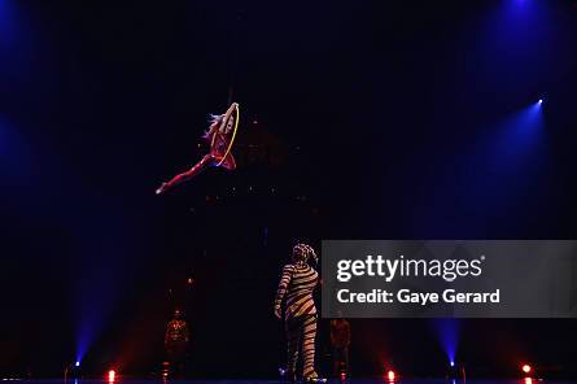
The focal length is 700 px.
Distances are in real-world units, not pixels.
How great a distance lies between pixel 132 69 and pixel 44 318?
4974 mm

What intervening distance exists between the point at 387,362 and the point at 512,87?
5719 millimetres

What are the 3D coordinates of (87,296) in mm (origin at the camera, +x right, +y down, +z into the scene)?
(-3785, 1968, 13019)

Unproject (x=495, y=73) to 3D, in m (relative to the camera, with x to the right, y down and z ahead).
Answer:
(3.93, -2.25, 13.53)

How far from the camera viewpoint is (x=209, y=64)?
13471 mm

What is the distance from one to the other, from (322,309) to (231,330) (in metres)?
1.77

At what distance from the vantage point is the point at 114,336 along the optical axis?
13149 mm

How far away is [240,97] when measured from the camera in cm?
1361

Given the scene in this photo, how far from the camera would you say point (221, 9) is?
42.8 ft

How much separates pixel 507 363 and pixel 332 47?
674 cm

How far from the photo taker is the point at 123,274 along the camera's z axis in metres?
13.2

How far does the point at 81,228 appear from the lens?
1319cm

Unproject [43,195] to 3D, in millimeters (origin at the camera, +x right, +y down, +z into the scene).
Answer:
(-4732, 63, 13300)

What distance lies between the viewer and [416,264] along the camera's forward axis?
42.7ft

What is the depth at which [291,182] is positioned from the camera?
13.5m

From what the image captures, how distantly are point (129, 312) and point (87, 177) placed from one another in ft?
8.87

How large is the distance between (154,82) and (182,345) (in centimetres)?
497

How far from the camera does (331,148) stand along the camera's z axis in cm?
1361
